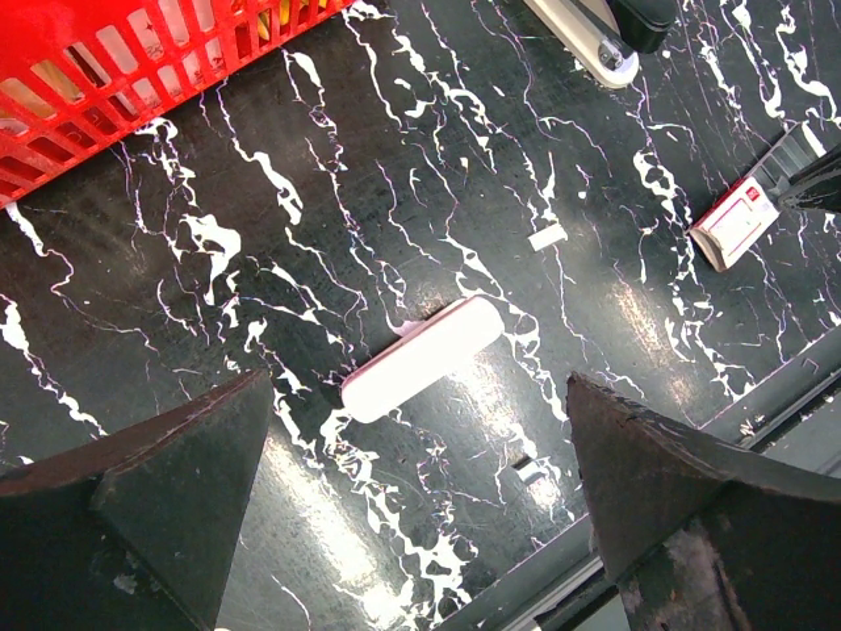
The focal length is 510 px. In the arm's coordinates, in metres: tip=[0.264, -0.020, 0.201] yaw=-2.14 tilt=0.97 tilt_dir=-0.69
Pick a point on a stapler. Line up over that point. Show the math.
Stapler: at (606, 32)
Going straight down, the gripper lands at: (371, 377)
Gap right in the image ≈ 0.162 m
Gap up in the image ≈ 0.242 m
Image right, in the arm's axes = (cos(yaw), sin(yaw)) = (cos(-2.14), sin(-2.14)) = (-0.539, -0.842)
Image up, in the arm's axes = (-sin(yaw), cos(yaw)) = (0.842, -0.539)
Move = gap right * image right + gap up * image up = 0.162 * (-0.539, -0.842) + 0.242 * (0.842, -0.539) = (0.116, -0.267) m
New position = tip + move = (0.264, -0.020) + (0.116, -0.267) = (0.380, -0.287) m
Distance to move = sqrt(0.116^2 + (-0.267)^2) = 0.291 m
Lined up to begin with (within 0.02 m)? 0.291 >= 0.02, so no
